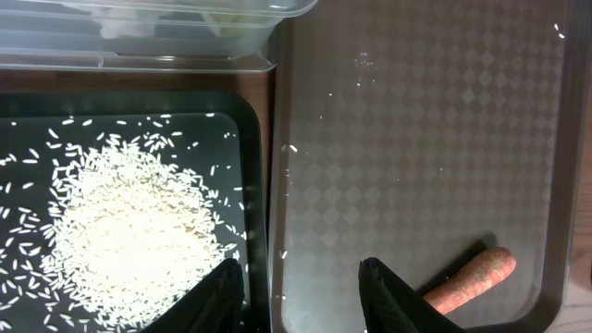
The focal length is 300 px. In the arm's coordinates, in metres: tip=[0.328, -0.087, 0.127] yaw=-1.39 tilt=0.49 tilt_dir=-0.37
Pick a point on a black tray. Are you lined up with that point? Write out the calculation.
Black tray: at (240, 129)
Where the gripper would land: (248, 204)
Gap right in the picture ≈ -0.007 m
Gap up in the picture ≈ 0.054 m
Picture right, in the arm's axes = (cos(yaw), sin(yaw)) = (cos(-1.39), sin(-1.39)) = (0.180, -0.984)
Picture up, in the arm's axes = (-sin(yaw), cos(yaw)) = (0.984, 0.180)
Move = gap right * picture right + gap up * picture up = -0.007 * (0.180, -0.984) + 0.054 * (0.984, 0.180) = (0.052, 0.017) m
Target = tip + move = (0.328, -0.087) + (0.052, 0.017) = (0.380, -0.070) m
Length of the move = sqrt(0.052^2 + 0.017^2) = 0.055 m
Lined up (within 0.02 m)? 0.055 >= 0.02, so no
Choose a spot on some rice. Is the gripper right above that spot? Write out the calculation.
Rice: at (129, 230)
Where the gripper would land: (248, 204)
Gap right in the picture ≈ -0.080 m
Gap up in the picture ≈ -0.016 m
Picture right, in the arm's axes = (cos(yaw), sin(yaw)) = (cos(-1.39), sin(-1.39)) = (0.180, -0.984)
Picture up, in the arm's axes = (-sin(yaw), cos(yaw)) = (0.984, 0.180)
Move = gap right * picture right + gap up * picture up = -0.080 * (0.180, -0.984) + (-0.016) * (0.984, 0.180) = (-0.030, 0.076) m
Target = tip + move = (0.328, -0.087) + (-0.030, 0.076) = (0.298, -0.011) m
Length of the move = sqrt((-0.030)^2 + 0.076^2) = 0.082 m
Lined up (within 0.02 m)? 0.082 >= 0.02, so no
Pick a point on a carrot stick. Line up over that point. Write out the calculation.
Carrot stick: at (467, 277)
Where the gripper would land: (248, 204)
Gap right in the picture ≈ 0.185 m
Gap up in the picture ≈ -0.066 m
Picture right, in the arm's axes = (cos(yaw), sin(yaw)) = (cos(-1.39), sin(-1.39)) = (0.180, -0.984)
Picture up, in the arm's axes = (-sin(yaw), cos(yaw)) = (0.984, 0.180)
Move = gap right * picture right + gap up * picture up = 0.185 * (0.180, -0.984) + (-0.066) * (0.984, 0.180) = (-0.032, -0.194) m
Target = tip + move = (0.328, -0.087) + (-0.032, -0.194) = (0.296, -0.281) m
Length of the move = sqrt((-0.032)^2 + (-0.194)^2) = 0.197 m
Lined up already (within 0.02 m)? 0.197 >= 0.02, so no
